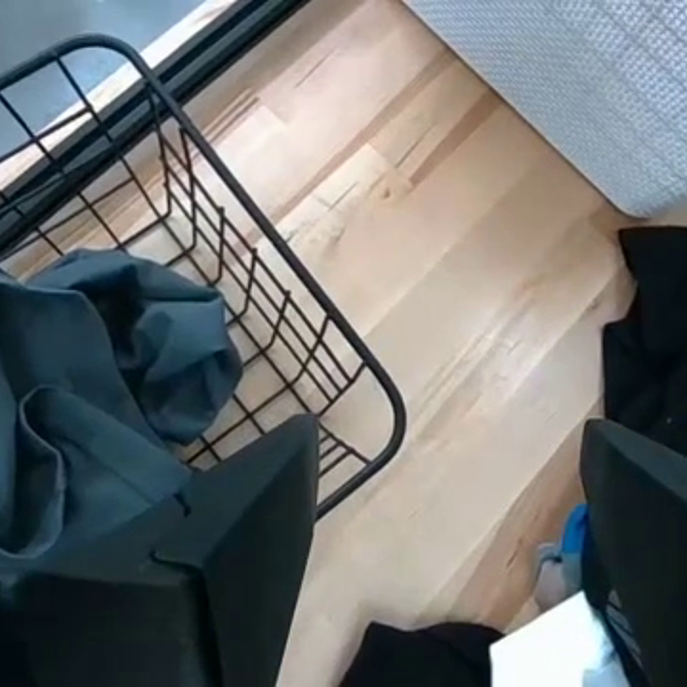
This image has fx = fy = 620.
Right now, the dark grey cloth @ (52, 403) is 20 cm from the gripper tips.
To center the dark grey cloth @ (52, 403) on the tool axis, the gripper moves 15 cm to the left and 5 cm down.
